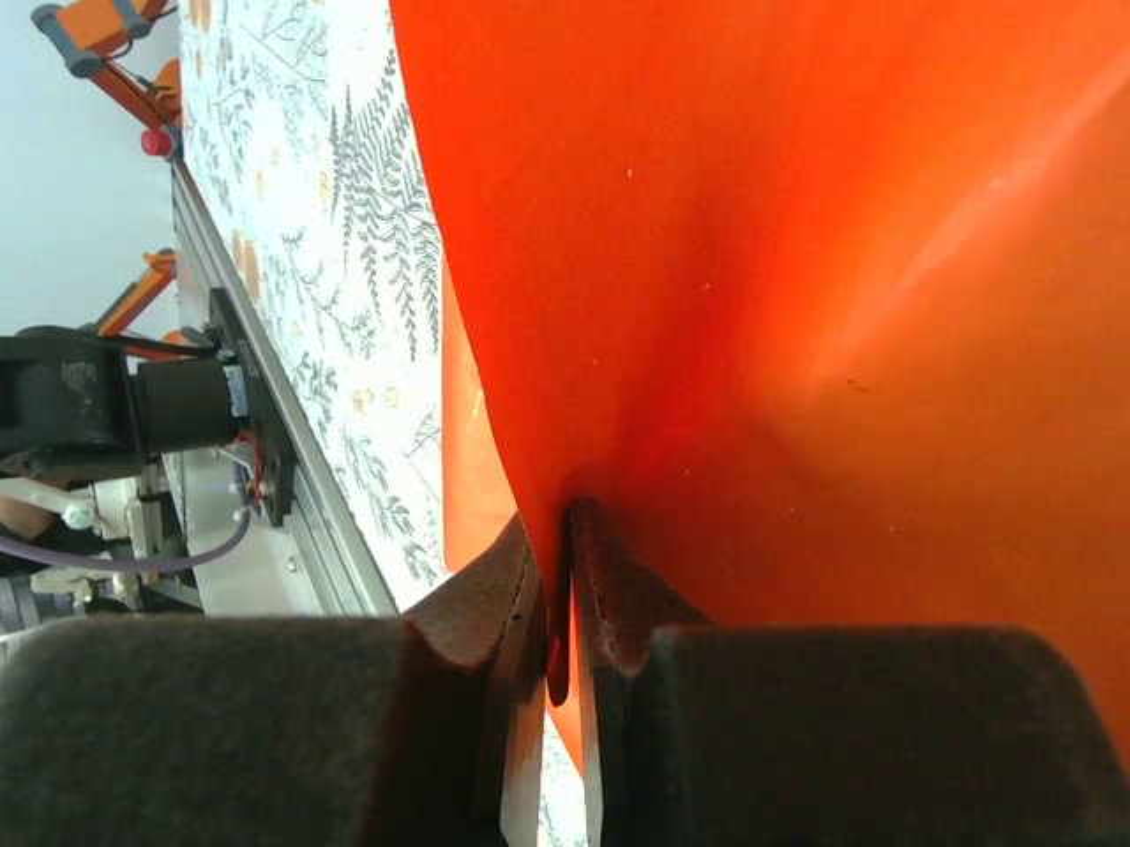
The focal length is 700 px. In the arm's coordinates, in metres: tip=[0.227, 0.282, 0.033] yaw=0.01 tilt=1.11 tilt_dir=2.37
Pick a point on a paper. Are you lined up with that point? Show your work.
Paper: pixel (795, 265)
Where the gripper would land if lowered vertically: (656, 489)
Gap right in the picture ~ 0.038 m
Gap up in the picture ~ 0.051 m
Picture right, in the arm's axes = (cos(yaw), sin(yaw)) = (cos(0.01), sin(0.01)) = (1.000, 0.010)
Picture up, in the arm's axes = (-sin(yaw), cos(yaw)) = (-0.010, 1.000)
Move = gap right * picture right + gap up * picture up = 0.038 * (1.000, 0.010) + 0.051 * (-0.010, 1.000) = (0.037, 0.051) m
Goal = tip + move = (0.227, 0.282) + (0.037, 0.051) = (0.264, 0.333) m
Length of the move = sqrt(0.037**2 + 0.051**2) = 0.063 m
Lined up (within 0.02 m)? 0.063 >= 0.02, so no
